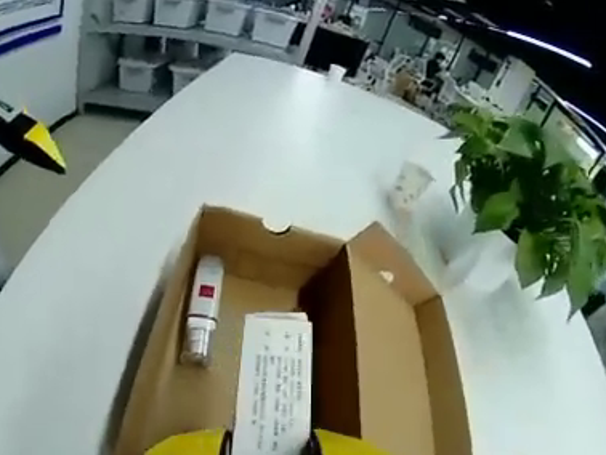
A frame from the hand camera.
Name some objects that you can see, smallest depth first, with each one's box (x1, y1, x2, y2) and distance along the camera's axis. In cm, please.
1. white bottle: [181, 256, 224, 365]; 31.8 cm
2. gray metal shelf: [93, 22, 295, 62]; 170.5 cm
3. white plastic bin: [252, 8, 298, 48]; 171.4 cm
4. gray metal shelf: [82, 85, 172, 114]; 195.6 cm
5. white plastic bin: [119, 58, 165, 93]; 197.2 cm
6. white plastic bin: [170, 61, 207, 95]; 199.0 cm

